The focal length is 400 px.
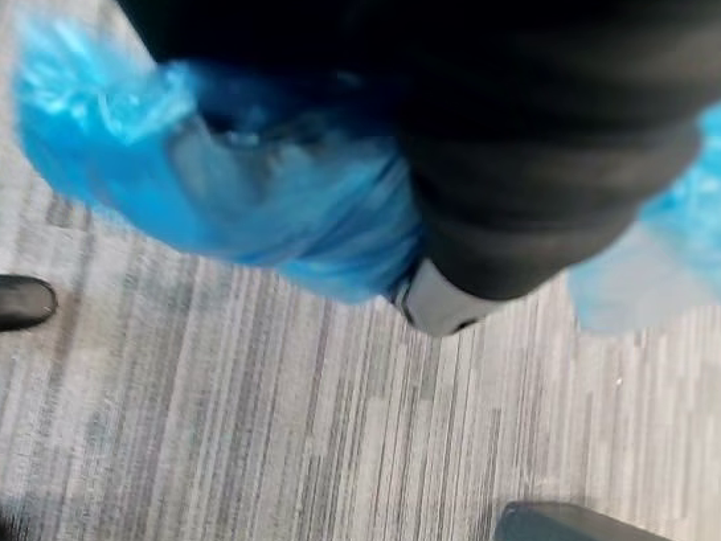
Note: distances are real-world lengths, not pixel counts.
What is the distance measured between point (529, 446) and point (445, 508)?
0.260 m

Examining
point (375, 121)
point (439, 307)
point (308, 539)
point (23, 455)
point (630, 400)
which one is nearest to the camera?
point (375, 121)

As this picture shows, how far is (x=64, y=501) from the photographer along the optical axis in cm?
46.4

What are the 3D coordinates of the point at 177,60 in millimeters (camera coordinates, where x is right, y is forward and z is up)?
(-29, 65, 33)

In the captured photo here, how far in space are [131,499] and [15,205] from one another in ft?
1.292

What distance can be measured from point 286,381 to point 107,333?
25.4 centimetres

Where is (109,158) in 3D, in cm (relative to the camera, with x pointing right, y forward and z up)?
(-4.5, 7.1, 2.0)

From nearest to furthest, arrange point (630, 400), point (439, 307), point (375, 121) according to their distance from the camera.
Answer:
point (375, 121)
point (439, 307)
point (630, 400)

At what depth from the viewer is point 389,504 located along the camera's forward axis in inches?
27.09

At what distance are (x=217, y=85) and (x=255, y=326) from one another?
558 millimetres

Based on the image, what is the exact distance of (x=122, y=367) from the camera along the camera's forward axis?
506 mm

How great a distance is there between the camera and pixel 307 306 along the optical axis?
0.636 metres

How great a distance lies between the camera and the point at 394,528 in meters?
0.690

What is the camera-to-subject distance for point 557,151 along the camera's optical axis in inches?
2.22

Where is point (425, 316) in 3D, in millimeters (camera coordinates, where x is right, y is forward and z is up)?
(17, 106, -12)

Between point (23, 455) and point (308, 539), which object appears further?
point (308, 539)

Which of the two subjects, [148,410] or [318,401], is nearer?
[148,410]

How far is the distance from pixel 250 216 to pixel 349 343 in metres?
0.611

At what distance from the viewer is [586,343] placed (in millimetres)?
1014

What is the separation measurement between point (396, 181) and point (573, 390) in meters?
1.082

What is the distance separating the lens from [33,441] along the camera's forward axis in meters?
0.455

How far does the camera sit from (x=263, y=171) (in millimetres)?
70

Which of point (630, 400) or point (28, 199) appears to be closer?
point (28, 199)
